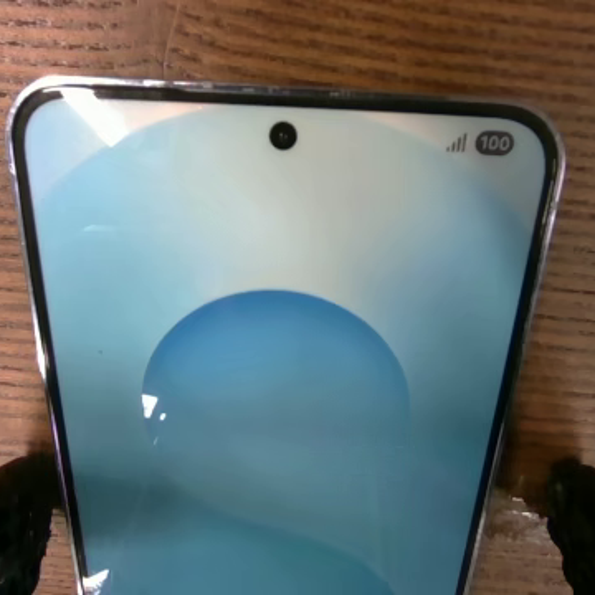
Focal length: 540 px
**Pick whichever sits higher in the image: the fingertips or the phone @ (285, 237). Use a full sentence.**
The phone @ (285, 237) is higher in the image.

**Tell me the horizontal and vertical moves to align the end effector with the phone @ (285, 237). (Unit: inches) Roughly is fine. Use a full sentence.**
The lateral and vertical move bringing the gripper in line with the phone is 0 inches left and 2 inches up.

